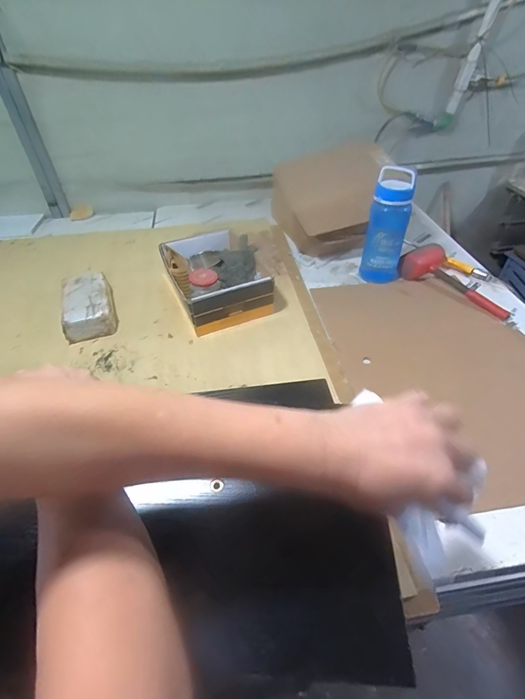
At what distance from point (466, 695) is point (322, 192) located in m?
1.487

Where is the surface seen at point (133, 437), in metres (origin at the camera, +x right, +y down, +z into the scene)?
(-0.074, 0.050, 0.206)

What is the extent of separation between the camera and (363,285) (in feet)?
3.416

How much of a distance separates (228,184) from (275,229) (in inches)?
18.60

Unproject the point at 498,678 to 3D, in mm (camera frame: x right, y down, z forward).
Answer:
(691, 964, 1054)

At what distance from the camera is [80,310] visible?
0.877m

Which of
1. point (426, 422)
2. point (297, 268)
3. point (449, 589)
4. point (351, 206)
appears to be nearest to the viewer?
point (426, 422)

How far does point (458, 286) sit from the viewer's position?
1.041 meters

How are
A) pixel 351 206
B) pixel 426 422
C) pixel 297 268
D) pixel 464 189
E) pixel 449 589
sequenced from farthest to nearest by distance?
pixel 464 189, pixel 297 268, pixel 351 206, pixel 449 589, pixel 426 422

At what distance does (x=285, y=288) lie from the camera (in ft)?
3.327

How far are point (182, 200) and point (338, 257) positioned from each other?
0.871 metres

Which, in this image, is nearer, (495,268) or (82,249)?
(82,249)

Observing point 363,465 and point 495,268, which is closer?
point 363,465

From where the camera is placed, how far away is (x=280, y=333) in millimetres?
832

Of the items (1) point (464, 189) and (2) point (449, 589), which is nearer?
(2) point (449, 589)

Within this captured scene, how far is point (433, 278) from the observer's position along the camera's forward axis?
3.487 ft

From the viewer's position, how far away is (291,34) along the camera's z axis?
4.386ft

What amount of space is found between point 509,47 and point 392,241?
991mm

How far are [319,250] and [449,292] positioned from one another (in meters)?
0.392

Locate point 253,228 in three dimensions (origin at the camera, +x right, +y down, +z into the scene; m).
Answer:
(-0.033, -0.439, 1.300)

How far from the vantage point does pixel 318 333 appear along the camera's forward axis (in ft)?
2.895

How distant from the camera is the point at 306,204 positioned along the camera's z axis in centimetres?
99.9

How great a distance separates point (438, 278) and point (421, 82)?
801 mm
